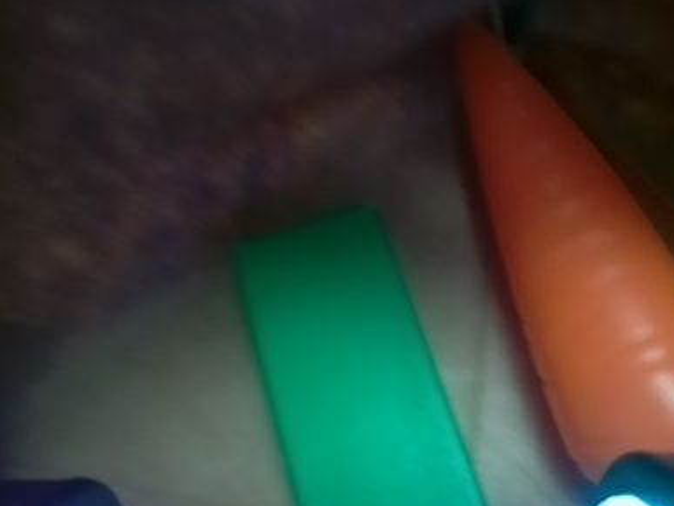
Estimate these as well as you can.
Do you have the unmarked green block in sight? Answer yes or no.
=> yes
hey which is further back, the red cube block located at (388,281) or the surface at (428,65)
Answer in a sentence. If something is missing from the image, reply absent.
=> absent
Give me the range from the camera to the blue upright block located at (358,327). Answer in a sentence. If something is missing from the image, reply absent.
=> absent
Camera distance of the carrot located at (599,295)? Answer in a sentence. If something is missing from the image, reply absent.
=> I'd estimate 3.6 inches.
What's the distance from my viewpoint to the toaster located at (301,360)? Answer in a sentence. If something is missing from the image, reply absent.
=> absent
